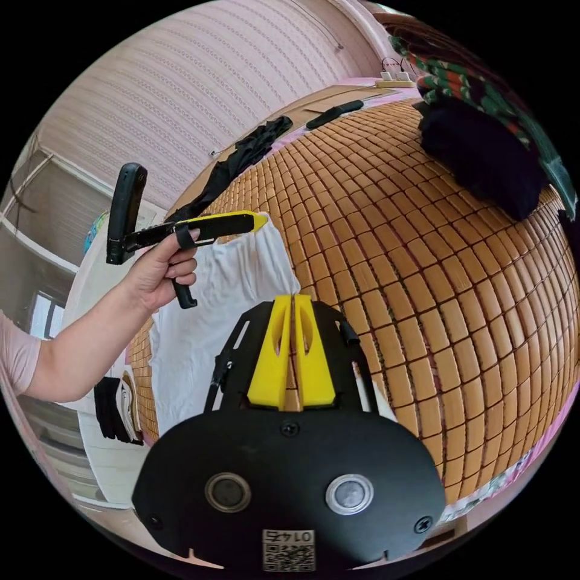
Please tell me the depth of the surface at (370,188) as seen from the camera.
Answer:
21.9 centimeters
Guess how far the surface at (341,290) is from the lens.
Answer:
19.7 centimeters
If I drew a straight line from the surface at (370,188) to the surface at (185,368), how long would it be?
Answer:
50.3 centimeters
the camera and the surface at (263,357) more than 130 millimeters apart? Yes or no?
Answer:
No
